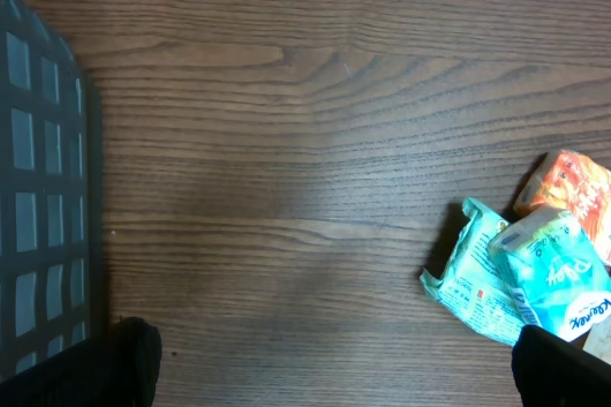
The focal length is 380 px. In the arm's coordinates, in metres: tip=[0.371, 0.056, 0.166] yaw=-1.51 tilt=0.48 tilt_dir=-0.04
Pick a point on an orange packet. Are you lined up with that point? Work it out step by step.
Orange packet: pixel (571, 185)
Going straight down, the gripper lands at: (320, 260)
Gap right in the picture ≈ 0.169 m
Gap up in the picture ≈ 0.054 m
Picture right, in the arm's axes = (cos(yaw), sin(yaw)) = (cos(-1.51), sin(-1.51)) = (0.061, -0.998)
Picture up, in the arm's axes = (-sin(yaw), cos(yaw)) = (0.998, 0.061)
Move = gap right × picture right + gap up × picture up = 0.169 × (0.061, -0.998) + 0.054 × (0.998, 0.061) = (0.064, -0.165) m
Target = tip + move = (0.371, 0.056) + (0.064, -0.165) = (0.435, -0.109) m
Distance to move = √(0.064² + (-0.165)²) = 0.177 m
Lined up (within 0.02 m)? 0.177 ≥ 0.02, so no
